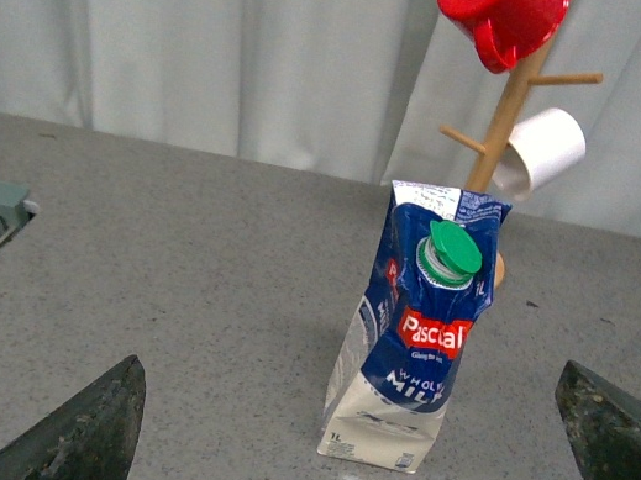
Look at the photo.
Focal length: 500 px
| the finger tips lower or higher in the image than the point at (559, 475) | Higher. |
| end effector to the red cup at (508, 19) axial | 31.2 cm. |
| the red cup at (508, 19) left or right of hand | Right. |
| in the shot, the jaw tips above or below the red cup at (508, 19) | Below. |
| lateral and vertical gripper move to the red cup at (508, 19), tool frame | Right: 13.7 cm / up: 6.1 cm. |
